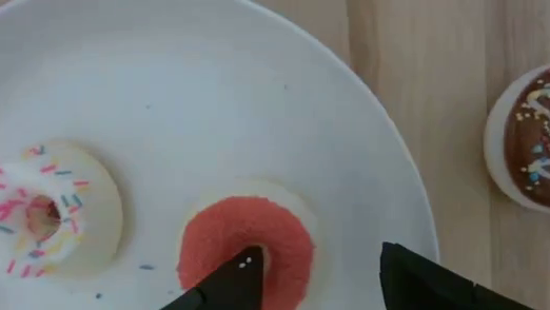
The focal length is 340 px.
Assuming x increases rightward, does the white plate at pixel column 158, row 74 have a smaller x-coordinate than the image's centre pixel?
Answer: yes
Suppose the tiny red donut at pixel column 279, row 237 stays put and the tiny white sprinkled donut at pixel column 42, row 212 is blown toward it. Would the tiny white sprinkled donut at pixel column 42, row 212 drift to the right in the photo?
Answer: yes
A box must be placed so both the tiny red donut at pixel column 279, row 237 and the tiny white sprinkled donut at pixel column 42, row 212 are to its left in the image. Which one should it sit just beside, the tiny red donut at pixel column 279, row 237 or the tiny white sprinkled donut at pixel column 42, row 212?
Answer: the tiny red donut
